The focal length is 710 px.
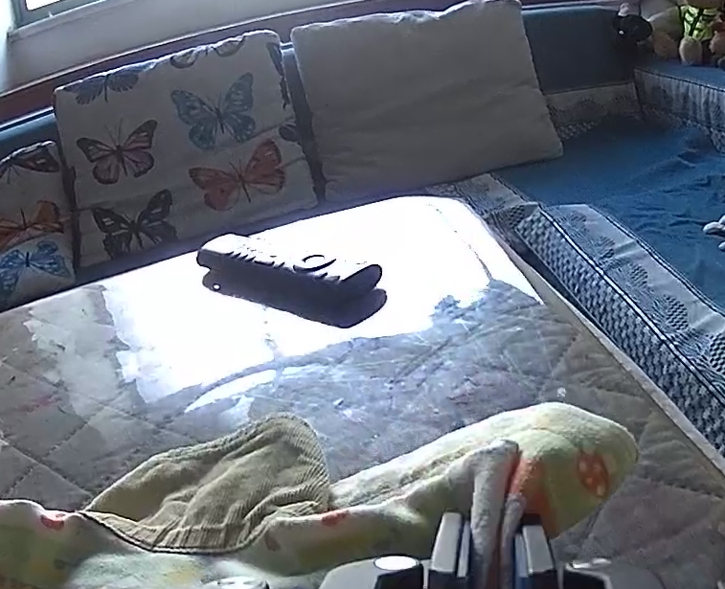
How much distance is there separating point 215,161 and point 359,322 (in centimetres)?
138.8

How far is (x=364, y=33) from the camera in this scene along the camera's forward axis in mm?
1728

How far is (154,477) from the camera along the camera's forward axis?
11.07 inches

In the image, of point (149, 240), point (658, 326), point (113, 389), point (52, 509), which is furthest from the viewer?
point (149, 240)

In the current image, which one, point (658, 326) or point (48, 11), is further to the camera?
point (48, 11)

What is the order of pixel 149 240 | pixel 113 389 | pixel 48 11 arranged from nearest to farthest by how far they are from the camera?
pixel 113 389 → pixel 149 240 → pixel 48 11

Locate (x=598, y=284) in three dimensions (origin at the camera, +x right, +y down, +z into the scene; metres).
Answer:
(0.369, -0.018, 1.073)

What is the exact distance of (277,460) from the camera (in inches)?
9.94

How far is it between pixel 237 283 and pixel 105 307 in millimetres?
110

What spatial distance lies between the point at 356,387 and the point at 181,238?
142.1cm

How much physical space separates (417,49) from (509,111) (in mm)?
286

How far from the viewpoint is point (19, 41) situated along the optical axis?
2.279m

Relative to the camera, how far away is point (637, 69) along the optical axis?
1.828 m

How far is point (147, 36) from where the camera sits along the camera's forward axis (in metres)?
2.367

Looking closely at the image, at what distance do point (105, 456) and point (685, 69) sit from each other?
68.46 inches

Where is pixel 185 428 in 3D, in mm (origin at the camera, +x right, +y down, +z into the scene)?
(-92, 66, 352)

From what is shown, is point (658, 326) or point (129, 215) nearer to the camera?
point (658, 326)

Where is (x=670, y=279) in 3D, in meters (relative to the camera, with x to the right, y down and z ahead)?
(0.475, -0.029, 1.028)

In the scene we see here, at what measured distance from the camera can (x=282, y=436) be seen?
26.6cm

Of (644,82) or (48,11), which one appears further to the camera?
(48,11)

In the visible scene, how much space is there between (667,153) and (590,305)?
28.62 inches

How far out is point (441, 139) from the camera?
1743mm

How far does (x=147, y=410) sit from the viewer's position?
37.6 cm
